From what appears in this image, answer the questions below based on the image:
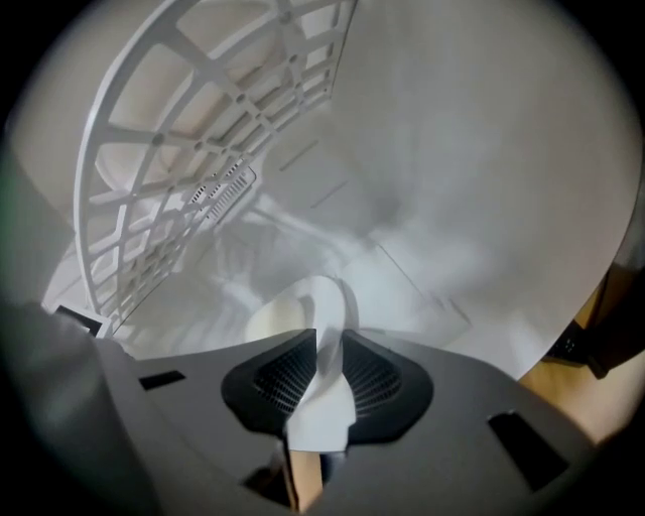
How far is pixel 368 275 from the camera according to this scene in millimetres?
153

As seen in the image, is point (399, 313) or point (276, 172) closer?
point (399, 313)

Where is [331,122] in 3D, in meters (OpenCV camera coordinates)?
(0.005, -0.147, 0.136)

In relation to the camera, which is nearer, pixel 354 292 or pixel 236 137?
pixel 236 137

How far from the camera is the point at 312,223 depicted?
194 millimetres

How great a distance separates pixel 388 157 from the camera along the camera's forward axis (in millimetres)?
142

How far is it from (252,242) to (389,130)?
0.217 meters

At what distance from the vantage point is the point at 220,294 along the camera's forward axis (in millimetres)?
236

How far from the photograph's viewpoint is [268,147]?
0.147m

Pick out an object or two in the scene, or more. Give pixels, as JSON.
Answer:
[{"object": "wire shelf", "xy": [192, 142]}]

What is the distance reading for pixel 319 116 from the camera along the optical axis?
0.132 meters

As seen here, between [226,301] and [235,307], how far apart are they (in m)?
0.020

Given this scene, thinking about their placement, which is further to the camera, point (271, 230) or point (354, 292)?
point (271, 230)

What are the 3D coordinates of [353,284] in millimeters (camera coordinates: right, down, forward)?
(28, 30, 158)

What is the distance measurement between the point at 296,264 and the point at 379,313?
14.0 cm

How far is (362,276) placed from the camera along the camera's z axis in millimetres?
158

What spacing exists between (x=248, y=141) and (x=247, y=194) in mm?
81

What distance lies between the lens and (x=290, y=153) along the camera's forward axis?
15.3 cm
